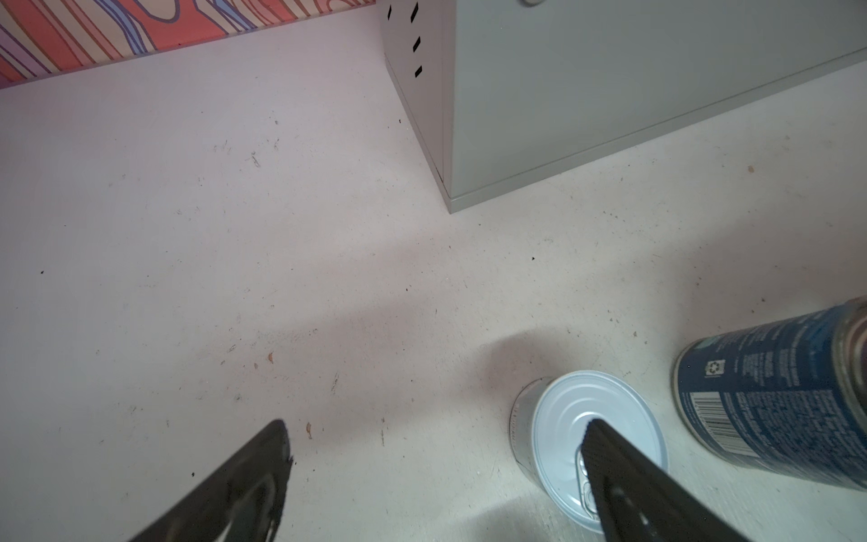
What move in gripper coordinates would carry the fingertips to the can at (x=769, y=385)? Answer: You'd move 7.4 inches to the right, 1.8 inches down and 2.4 inches forward.
